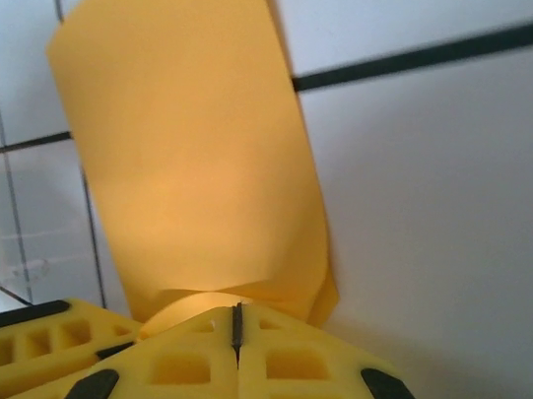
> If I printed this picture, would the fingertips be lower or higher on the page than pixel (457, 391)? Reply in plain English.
In the picture, the fingertips appear higher than pixel (457, 391).
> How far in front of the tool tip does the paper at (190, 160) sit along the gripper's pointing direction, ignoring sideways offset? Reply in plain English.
In the gripper's forward direction, the gap from the tips to the paper at (190, 160) measures 3.8 cm.
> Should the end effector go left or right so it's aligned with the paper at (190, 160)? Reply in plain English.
With respect to the fingers, the paper at (190, 160) is located on the left.
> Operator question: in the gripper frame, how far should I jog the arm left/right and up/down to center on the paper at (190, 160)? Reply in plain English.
To center the paper at (190, 160) on the tool axis, the gripper moves 1.4 cm to the left and 2.8 cm up.
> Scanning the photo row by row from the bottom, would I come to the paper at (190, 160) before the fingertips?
No.
